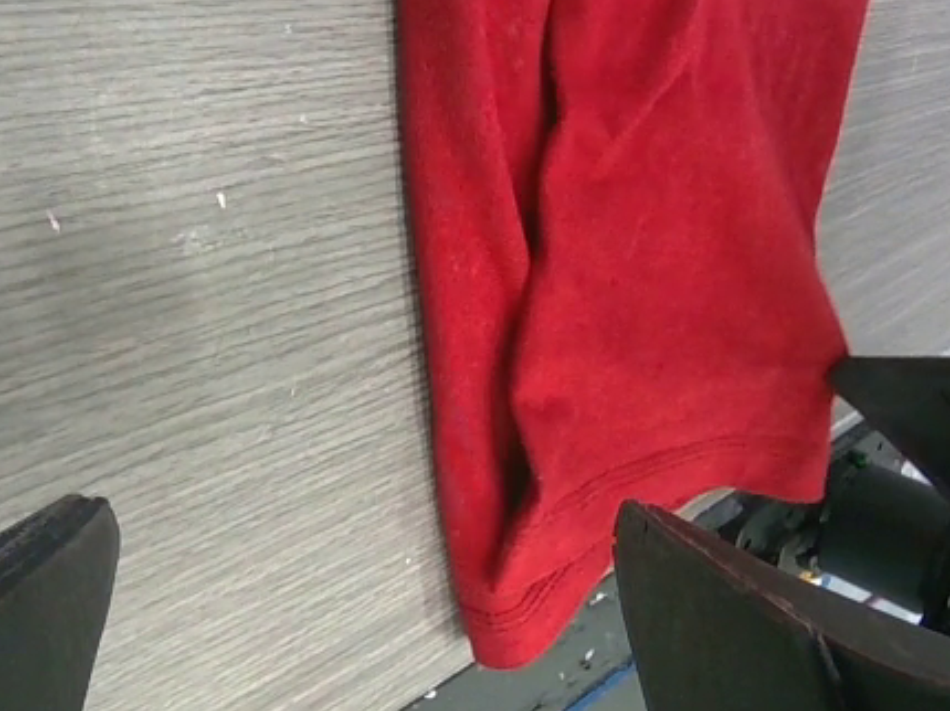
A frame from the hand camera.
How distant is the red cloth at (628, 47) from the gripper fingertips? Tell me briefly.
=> About 147 millimetres.
